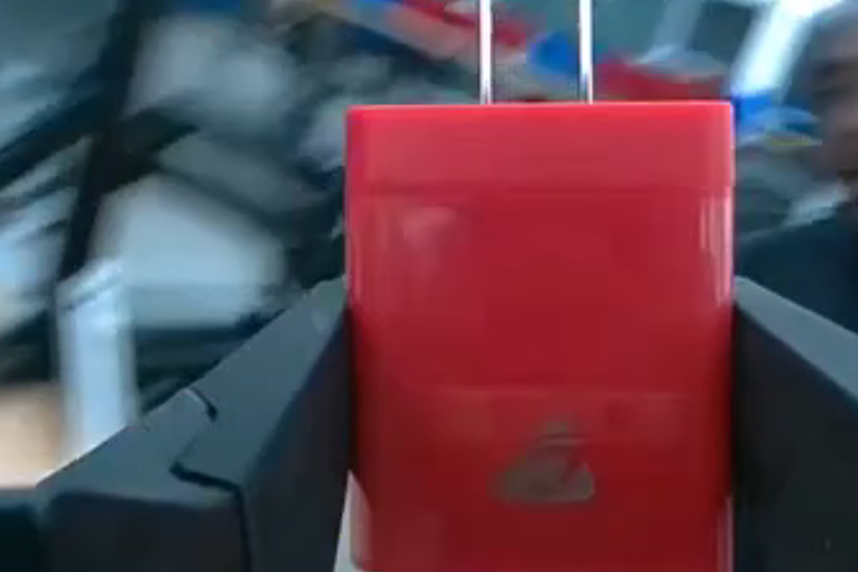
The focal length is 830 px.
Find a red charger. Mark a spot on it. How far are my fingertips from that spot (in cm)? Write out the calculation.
Where the fingertips would meet: pixel (528, 309), depth ≈ 11.0 cm
Red charger: pixel (537, 210), depth ≈ 9.3 cm
Forward = object depth − fingertip depth = 9.3 − 11.0 = -1.7 cm
Right of the fingertips ≈ 0.0 cm
Down from the fingertips ≈ -1.4 cm
Straight-line distance = √(forward² + right² + down²) = √((-1.7)² + 0.0² + (-1.4)²) = 2.2 cm
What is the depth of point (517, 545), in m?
0.092
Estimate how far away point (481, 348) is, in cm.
9.3
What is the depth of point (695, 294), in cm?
9.1
